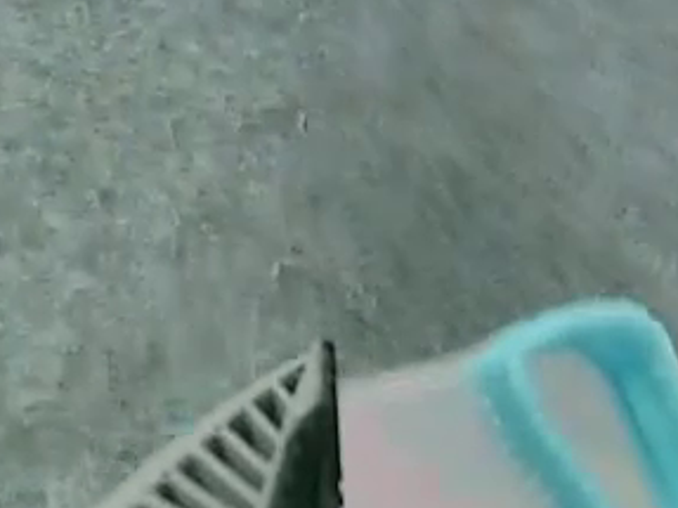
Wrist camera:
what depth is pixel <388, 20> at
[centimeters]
The camera is 35 centimeters from pixel <388, 20>.
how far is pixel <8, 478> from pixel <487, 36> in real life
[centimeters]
About 20 centimeters apart.
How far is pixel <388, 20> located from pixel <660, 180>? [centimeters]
approx 11 centimeters
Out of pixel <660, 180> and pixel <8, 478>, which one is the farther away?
That's pixel <660, 180>.
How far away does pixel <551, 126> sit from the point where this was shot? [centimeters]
37 centimeters.
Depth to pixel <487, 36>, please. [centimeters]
36 centimeters, roughly.
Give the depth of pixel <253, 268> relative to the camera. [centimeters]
Maybe 33 centimeters.
